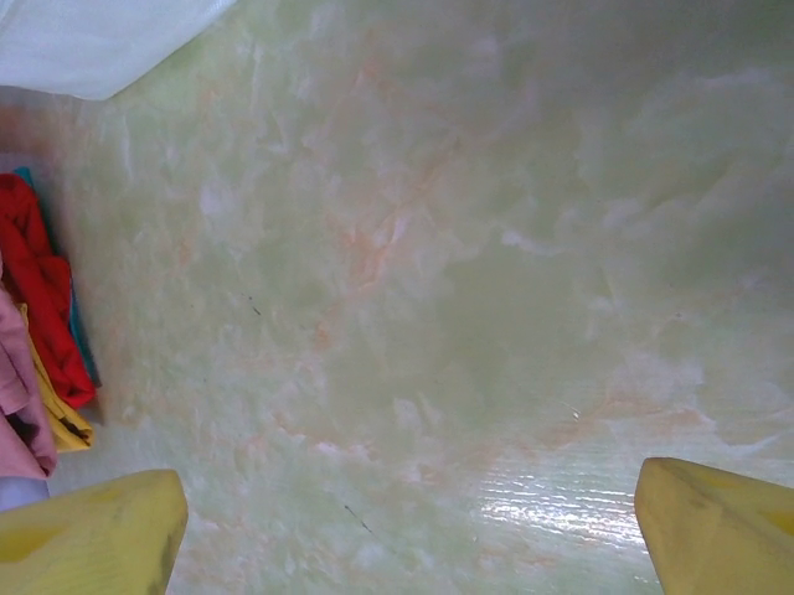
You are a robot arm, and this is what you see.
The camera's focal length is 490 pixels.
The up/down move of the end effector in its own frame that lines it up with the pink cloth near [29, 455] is 197 mm down.
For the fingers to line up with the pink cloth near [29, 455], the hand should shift 294 mm to the left.
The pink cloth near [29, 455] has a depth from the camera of 375 mm.
